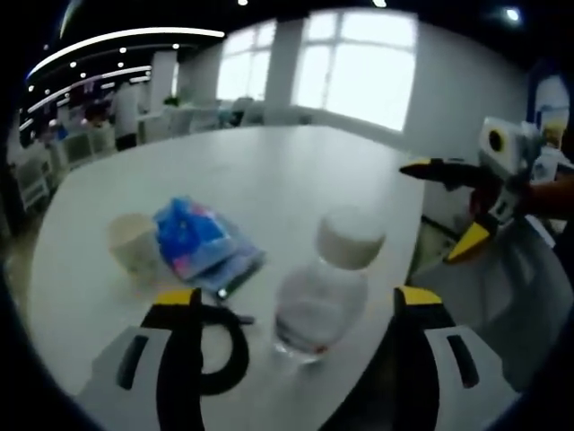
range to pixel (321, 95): 239.6 cm
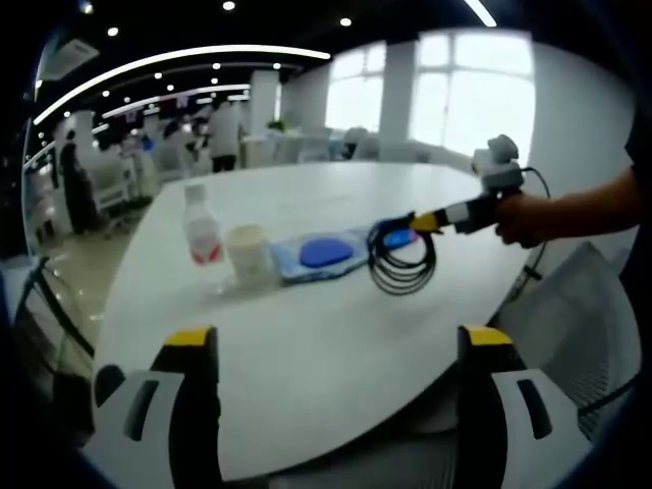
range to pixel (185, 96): 195.0 cm
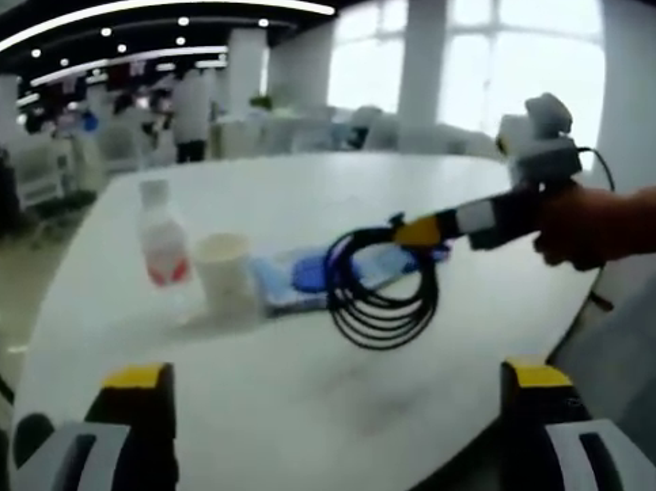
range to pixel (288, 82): 533.7 cm
